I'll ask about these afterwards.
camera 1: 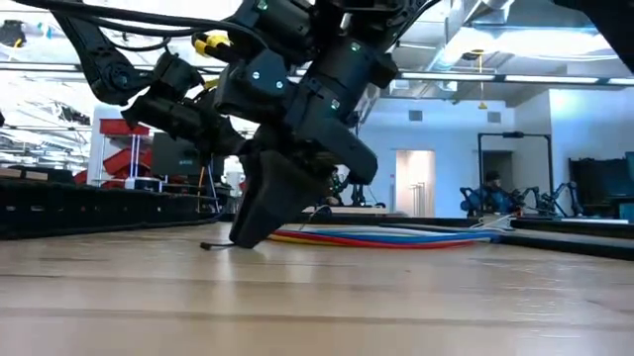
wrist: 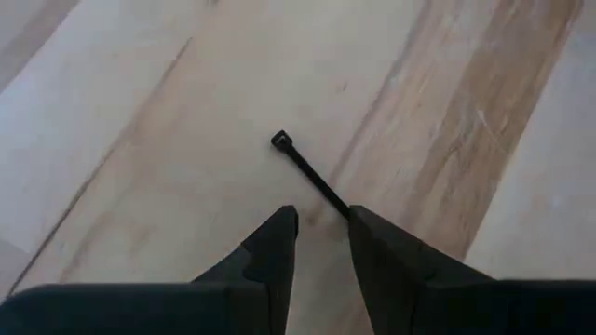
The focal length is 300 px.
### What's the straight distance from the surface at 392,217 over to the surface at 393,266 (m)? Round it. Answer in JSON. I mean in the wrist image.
{"answer_m": 0.05}

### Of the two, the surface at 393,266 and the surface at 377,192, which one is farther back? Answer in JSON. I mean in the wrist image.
{"answer": "surface at 377,192"}

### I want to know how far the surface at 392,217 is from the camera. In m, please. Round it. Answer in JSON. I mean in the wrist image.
{"answer_m": 0.11}

